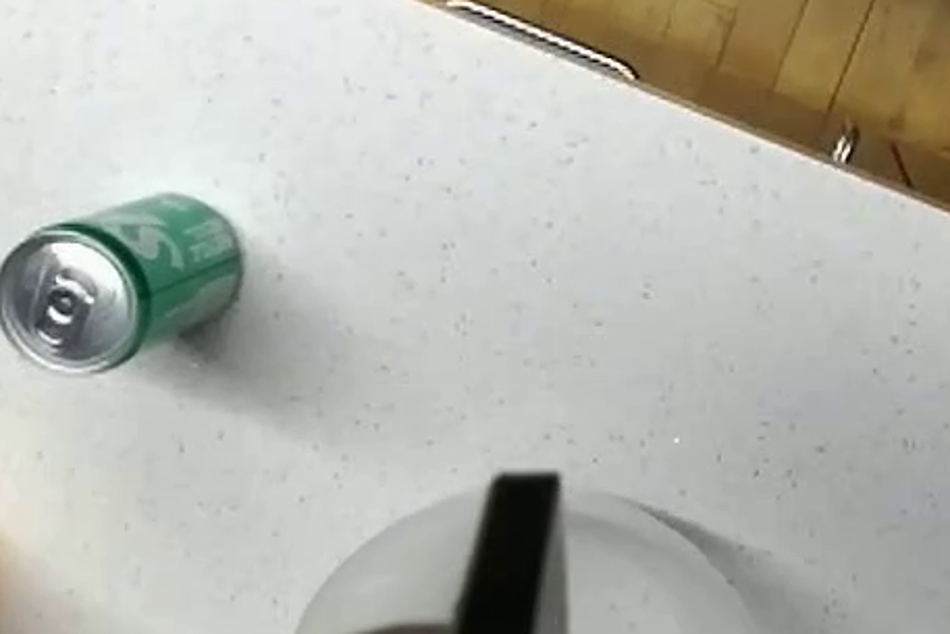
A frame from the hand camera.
Operator: Jaw opening for the can @ (123, 275)?
A: 8.6 cm
B: 5.2 cm
Robot: B
Operator: Along the viewing direction, how far away is the can @ (123, 275)?
A: 27.9 cm
B: 55.2 cm
C: 109.1 cm
Robot: B
Operator: Please tell me how long the can @ (123, 275) is.
A: 10.4 cm
B: 7.3 cm
Robot: A
